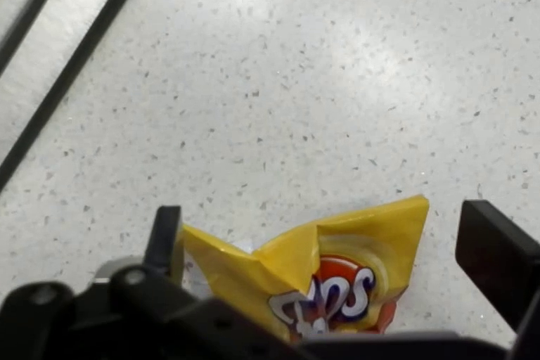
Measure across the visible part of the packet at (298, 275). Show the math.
Real size ≈ 8.4 cm
Opposite edges: (208, 287), (413, 262)
Apparent size = √((413 - 208)² + (287 - 262)²) = 207 px
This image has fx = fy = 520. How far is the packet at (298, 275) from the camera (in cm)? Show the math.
Depth = focal length × real size / apparent size = 520 × 8.4 / 207 = 21.1 cm
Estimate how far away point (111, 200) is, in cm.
24.6
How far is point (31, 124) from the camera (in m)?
0.240
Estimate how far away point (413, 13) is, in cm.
24.9
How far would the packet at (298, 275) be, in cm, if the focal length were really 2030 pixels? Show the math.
Depth = focal length × real size / apparent size = 2030 × 8.4 / 207 = 82.4 cm
